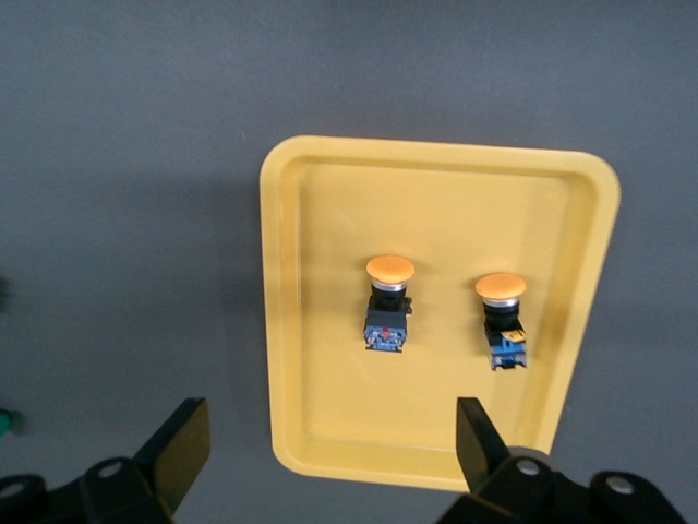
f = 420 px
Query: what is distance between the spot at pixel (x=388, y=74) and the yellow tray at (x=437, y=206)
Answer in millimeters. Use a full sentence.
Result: The Euclidean distance from the spot at pixel (x=388, y=74) to the yellow tray at (x=437, y=206) measures 108 mm.
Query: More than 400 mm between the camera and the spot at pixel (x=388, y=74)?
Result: No.
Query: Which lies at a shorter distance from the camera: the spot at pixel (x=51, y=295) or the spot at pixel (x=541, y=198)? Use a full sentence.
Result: Between the spot at pixel (x=541, y=198) and the spot at pixel (x=51, y=295), the nearer to the camera turns out to be the spot at pixel (x=541, y=198).
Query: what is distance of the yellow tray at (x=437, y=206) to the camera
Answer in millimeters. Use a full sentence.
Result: The depth of the yellow tray at (x=437, y=206) is 345 mm.
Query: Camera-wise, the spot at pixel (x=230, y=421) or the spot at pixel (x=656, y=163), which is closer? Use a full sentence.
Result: Looking at the spot at pixel (x=230, y=421) and the spot at pixel (x=656, y=163), the camera sits closer to the spot at pixel (x=656, y=163).
